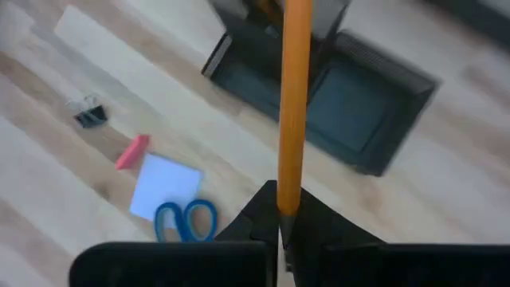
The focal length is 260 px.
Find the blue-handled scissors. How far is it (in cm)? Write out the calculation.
Position in the image: (186, 231)
Opposite edges: (154, 220), (216, 220)
Size in pixels = 216 - 154 = 62 px
True size ≈ 7.2 cm
Distance = focal length · true size / size in pixels = 260 · 7.2 / 62 = 30.2 cm
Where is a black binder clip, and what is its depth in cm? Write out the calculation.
Position in the image: (91, 118)
Opposite edges: (74, 118), (101, 105)
Size in pixels = √((101 - 74)² + (118 - 105)²) = 30 px
True size ≈ 3.5 cm
Distance = focal length · true size / size in pixels = 260 · 3.5 / 30 = 30.3 cm
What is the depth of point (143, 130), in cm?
31.9
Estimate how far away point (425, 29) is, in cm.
28.1
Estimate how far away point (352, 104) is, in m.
0.288
